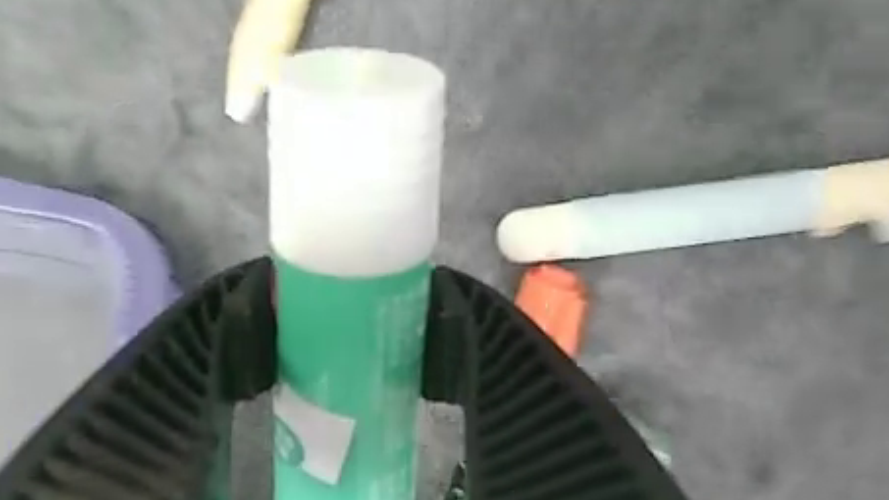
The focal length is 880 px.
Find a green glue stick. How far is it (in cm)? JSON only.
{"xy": [356, 112], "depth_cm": 10.1}
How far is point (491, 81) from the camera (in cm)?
18.1
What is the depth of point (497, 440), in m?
0.09
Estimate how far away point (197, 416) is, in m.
0.09
